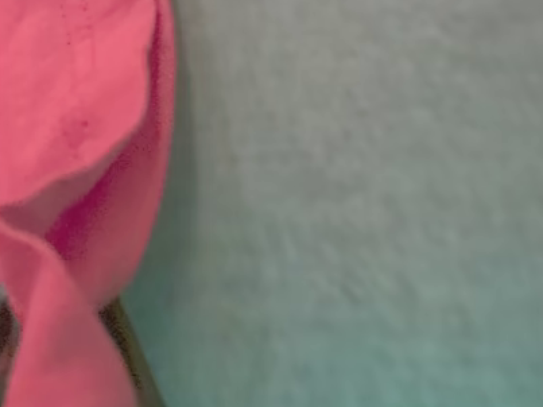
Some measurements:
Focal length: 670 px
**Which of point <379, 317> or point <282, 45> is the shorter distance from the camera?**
point <379, 317>

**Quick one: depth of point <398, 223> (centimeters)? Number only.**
10.4

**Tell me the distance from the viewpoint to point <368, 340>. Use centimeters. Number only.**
9.5

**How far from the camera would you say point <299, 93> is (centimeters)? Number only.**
11.9

